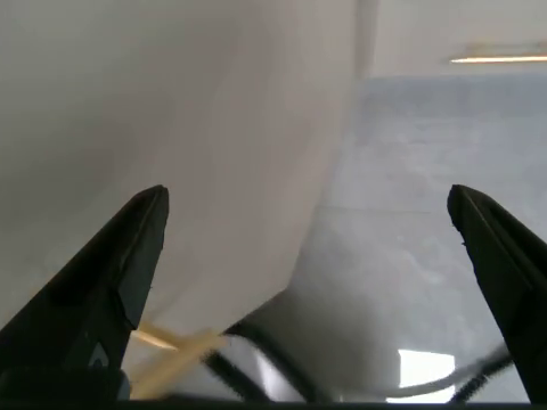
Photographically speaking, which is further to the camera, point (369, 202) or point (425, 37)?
point (369, 202)

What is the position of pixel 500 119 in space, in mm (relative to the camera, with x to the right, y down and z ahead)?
(442, -167, 708)

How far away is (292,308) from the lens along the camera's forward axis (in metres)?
0.76

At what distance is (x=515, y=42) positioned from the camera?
0.50 m

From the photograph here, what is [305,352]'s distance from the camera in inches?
29.41

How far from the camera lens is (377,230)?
2.445 feet

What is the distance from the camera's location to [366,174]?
76.2cm

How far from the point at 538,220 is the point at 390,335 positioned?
1.193 feet

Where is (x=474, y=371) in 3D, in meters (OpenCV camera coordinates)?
(0.376, 0.313, 0.683)

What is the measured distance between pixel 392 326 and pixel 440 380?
0.13 metres

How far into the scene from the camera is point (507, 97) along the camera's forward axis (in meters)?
0.70

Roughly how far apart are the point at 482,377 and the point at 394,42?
608mm

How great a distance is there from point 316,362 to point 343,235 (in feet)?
0.86

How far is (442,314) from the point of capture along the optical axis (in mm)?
710

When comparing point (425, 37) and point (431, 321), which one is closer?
point (425, 37)

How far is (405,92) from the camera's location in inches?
29.28

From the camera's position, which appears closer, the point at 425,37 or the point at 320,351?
the point at 425,37
